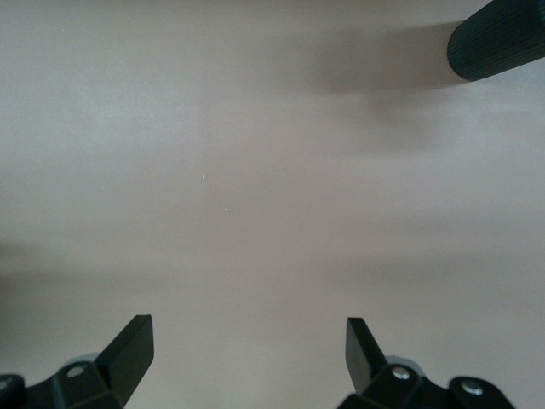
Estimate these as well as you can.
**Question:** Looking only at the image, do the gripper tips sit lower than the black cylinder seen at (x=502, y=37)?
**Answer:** Yes.

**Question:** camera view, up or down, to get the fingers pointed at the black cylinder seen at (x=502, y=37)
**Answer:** To aim directly at the black cylinder seen at (x=502, y=37), the end effector must shift, in its own camera frame, up.

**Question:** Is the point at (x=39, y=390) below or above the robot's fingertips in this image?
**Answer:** The point at (x=39, y=390) appears below the robot's fingertips in the image.

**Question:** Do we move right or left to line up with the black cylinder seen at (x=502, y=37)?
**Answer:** Aligning the TCP with the black cylinder seen at (x=502, y=37) requires a shift to the right.

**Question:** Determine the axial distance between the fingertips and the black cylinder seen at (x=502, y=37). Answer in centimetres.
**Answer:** Ignoring sideways offset, the black cylinder seen at (x=502, y=37) is ahead of the fingertips along the tool axis by 24.6 cm.

